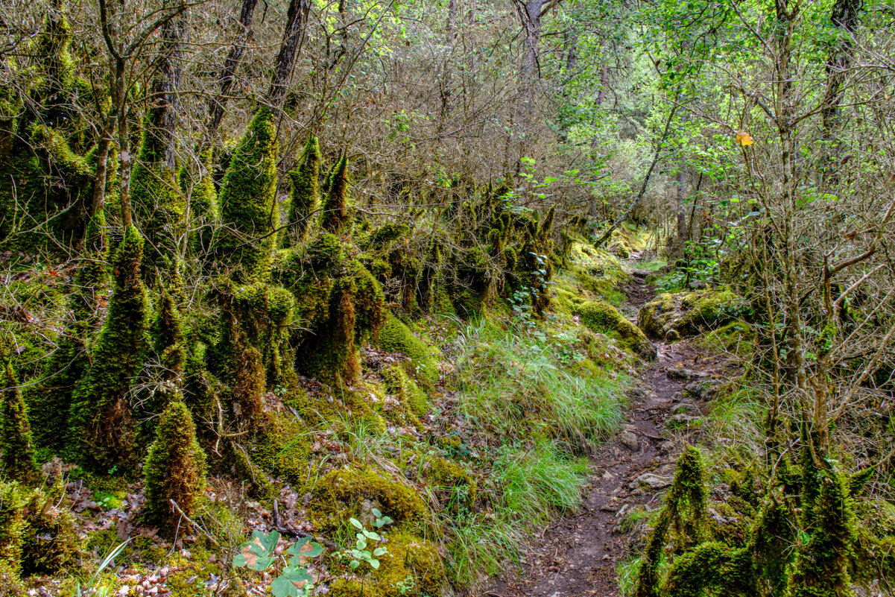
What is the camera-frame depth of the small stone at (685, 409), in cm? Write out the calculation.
Edge pixels: (670, 409), (697, 407)
Physical size across the line of sight ≈ 36.0 cm
Size in the image = √((697 - 670)² + (409 - 407)²) = 27 px
Focal length ≈ 450 px
Distance = focal length · physical size / size in the image = 450 · 36.0 / 27 = 600.0 cm
